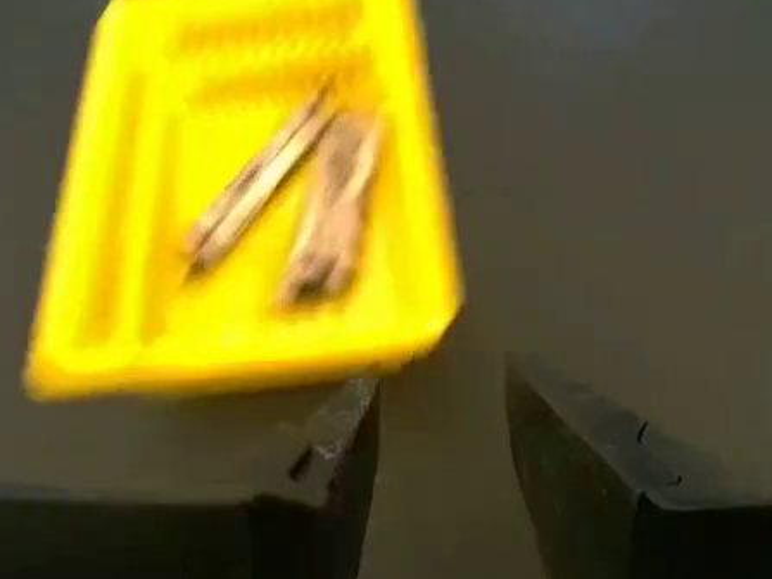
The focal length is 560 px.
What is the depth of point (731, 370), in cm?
18.6
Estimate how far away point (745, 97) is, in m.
0.23
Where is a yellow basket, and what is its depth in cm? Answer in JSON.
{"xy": [221, 44], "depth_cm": 22.2}
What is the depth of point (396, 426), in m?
0.19
